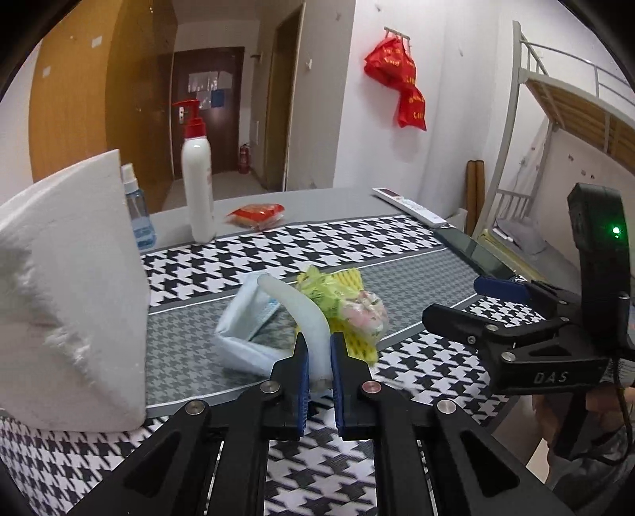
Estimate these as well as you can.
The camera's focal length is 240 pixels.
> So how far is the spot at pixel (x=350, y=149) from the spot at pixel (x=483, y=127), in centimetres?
Looks like 149.7 centimetres.
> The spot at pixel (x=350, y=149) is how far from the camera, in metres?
About 1.279 metres from the camera.
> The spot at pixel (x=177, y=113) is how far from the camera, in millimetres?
Estimated at 2460 millimetres.
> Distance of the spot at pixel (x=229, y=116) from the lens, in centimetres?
It's 286.9 centimetres away.
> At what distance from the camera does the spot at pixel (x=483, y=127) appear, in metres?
It's about 1.557 metres away.
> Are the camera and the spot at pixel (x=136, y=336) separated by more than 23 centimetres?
No.
